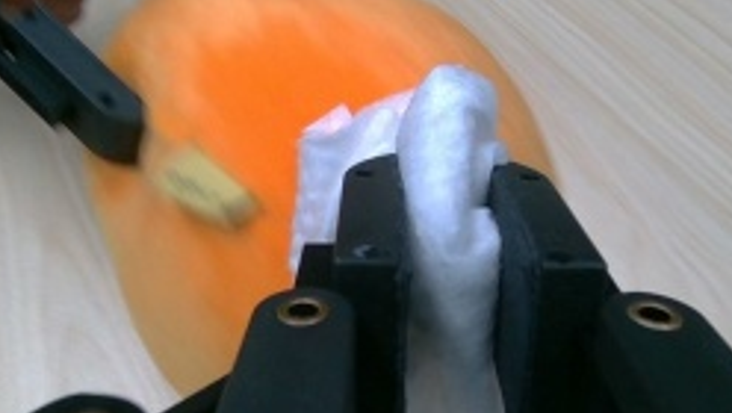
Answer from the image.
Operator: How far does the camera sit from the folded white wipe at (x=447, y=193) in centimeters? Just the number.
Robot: 9.0
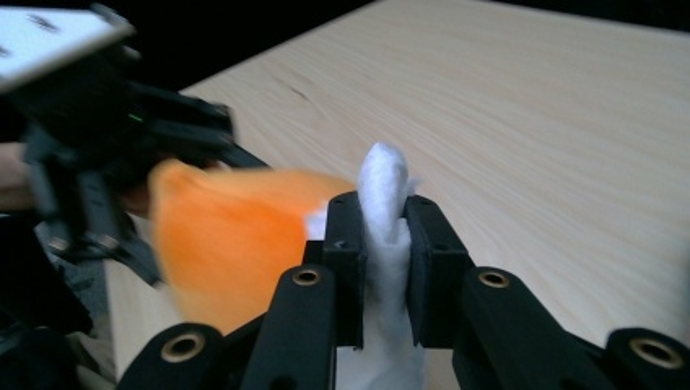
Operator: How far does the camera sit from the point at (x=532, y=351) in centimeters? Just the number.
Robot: 4.9
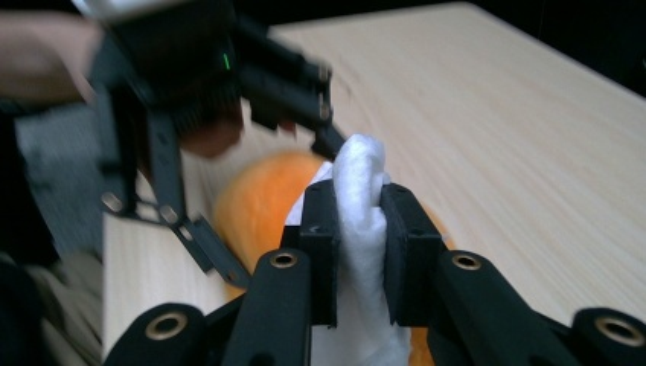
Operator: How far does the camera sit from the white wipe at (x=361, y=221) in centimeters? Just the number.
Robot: 8.4
